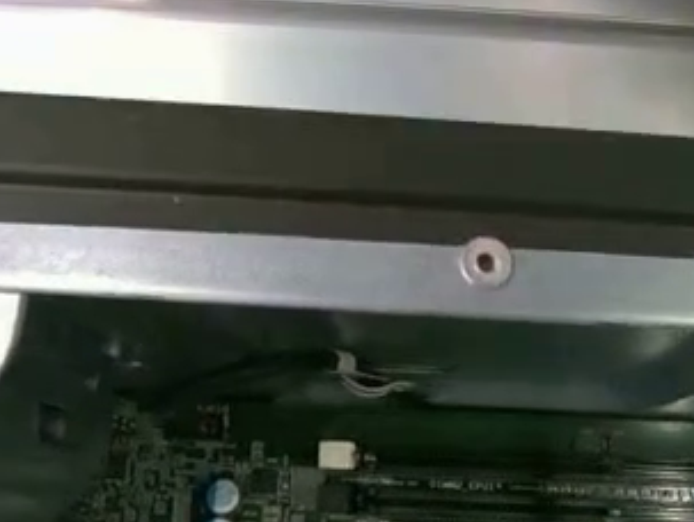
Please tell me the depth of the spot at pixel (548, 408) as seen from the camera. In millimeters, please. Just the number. 232
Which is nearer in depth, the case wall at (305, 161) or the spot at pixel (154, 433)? case wall at (305, 161)
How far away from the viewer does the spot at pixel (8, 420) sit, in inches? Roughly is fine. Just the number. 5
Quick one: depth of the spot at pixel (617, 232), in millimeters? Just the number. 86
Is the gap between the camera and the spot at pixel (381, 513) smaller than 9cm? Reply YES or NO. NO
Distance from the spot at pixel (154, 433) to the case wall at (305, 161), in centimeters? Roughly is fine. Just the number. 16
